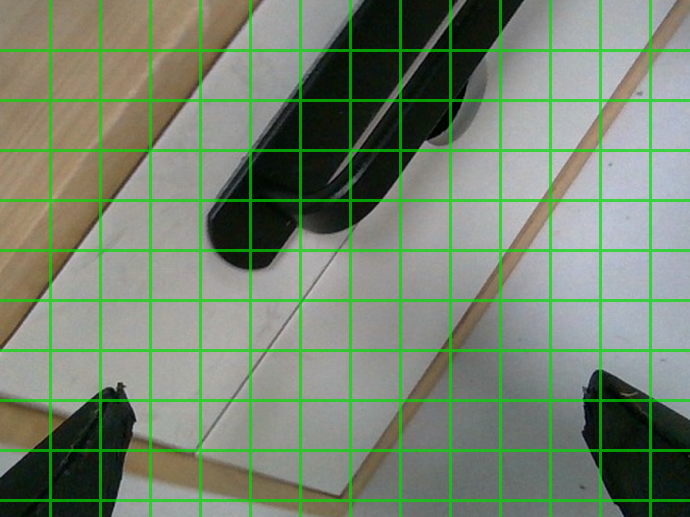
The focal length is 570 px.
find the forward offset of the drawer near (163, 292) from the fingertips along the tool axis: Approx. 54 mm.
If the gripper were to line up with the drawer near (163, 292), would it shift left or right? Left.
